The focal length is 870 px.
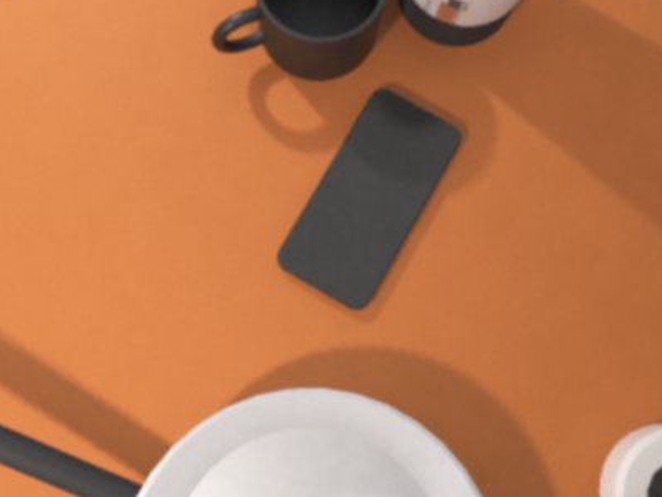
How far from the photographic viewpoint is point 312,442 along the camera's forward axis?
0.59 meters

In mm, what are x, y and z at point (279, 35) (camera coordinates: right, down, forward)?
(-34, -141, 570)

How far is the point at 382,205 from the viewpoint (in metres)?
0.61

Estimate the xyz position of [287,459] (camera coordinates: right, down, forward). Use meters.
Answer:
(-0.030, 0.141, 0.589)

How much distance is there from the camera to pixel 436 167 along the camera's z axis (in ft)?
2.03

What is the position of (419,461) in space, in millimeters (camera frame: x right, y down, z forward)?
(58, 139, 576)

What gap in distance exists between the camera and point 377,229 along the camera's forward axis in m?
0.61

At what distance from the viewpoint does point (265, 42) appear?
2.008ft

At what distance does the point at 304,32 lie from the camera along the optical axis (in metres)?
0.63

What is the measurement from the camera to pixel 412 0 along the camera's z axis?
0.61 m

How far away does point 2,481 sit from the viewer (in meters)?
0.58

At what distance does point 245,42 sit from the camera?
23.96 inches
